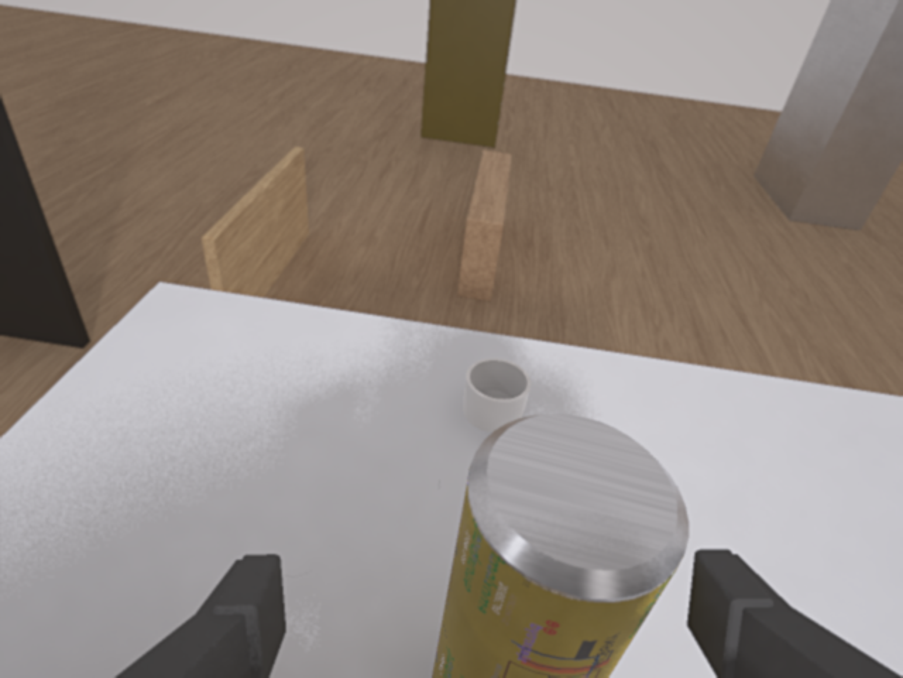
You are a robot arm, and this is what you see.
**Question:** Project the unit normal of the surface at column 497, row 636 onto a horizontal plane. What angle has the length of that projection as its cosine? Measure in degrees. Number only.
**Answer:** 0

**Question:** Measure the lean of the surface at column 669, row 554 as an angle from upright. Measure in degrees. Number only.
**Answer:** 46

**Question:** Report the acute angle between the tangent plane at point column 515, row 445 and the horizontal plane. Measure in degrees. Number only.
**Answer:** 0

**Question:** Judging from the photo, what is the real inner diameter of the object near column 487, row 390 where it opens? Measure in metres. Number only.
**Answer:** 0.03

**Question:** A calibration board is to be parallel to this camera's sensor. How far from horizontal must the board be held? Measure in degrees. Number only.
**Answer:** 52

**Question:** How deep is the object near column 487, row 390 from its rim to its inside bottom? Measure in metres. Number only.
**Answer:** 0.02

